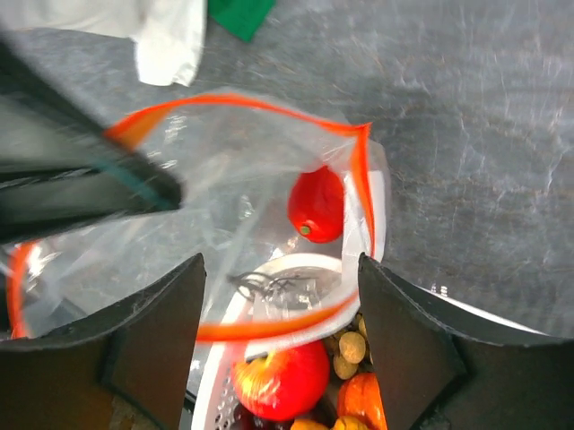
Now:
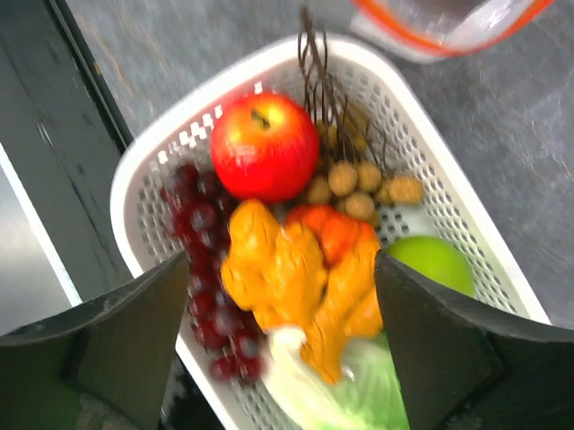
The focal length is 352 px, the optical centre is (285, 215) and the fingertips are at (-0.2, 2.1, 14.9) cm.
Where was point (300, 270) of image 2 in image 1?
out of view
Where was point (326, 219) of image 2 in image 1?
[361, 391]
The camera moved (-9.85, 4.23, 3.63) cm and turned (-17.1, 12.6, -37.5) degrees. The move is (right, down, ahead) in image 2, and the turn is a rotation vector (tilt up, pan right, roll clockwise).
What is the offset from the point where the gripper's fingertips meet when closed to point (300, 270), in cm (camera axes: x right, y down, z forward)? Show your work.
In image 1: out of view, so can't triangulate
Estimated depth ≈ 23.2 cm
Right of the camera = (x − centre x) × depth / focal length = (300 − 285) × 23.2 / 352 = 1.0 cm
Down from the camera = (y − centre y) × depth / focal length = (270 − 215) × 23.2 / 352 = 3.6 cm
From the fingertips = (right, down, depth) − fingertips = (1.0, 3.6, 23.2) − (-0.2, 2.1, 14.9) = (1.2, 1.5, 8.3) cm
Between the fingers? no
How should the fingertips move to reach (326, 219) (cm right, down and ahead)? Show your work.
In image 1: (361, 391)
Lens distortion: small
Without the rotation = (361, 391) rotated by (17.1, -12.6, 37.5) degrees = (204, 266)
Disparity in x = 204 − 326 = -122 px
Pixels from centre = 204 − 285 = -81 px
Depth = (focal length × move right − pixels from centre × move ahead) / disparity = (352 × (-9.85) − (-81) × 3.63) / (-122) = (-3467.2 − (-294.03)) / (-122) = -3173.17 / (-122) = 26.0 cm
Right of the camera = (x − centre x) × depth / focal length = (326 − 285) × 26.0 / 352 = 3.0 cm
Down from the camera = (y − centre y) × depth / focal length = (219 − 215) × 26.0 / 352 = 0.3 cm
From the fingertips = (right, down, depth) − fingertips = (3.0, 0.3, 26.0) − (-0.2, 2.1, 14.9) = (3.2, -1.8, 11.1) cm
Between the fingers? no
